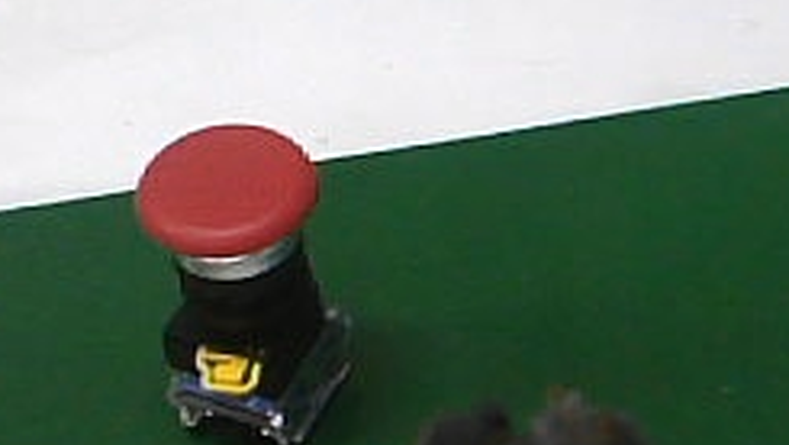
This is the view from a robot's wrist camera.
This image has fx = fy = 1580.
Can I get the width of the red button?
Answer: Roughly 3.7 cm.
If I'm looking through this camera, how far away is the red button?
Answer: Looks like 32.8 cm.
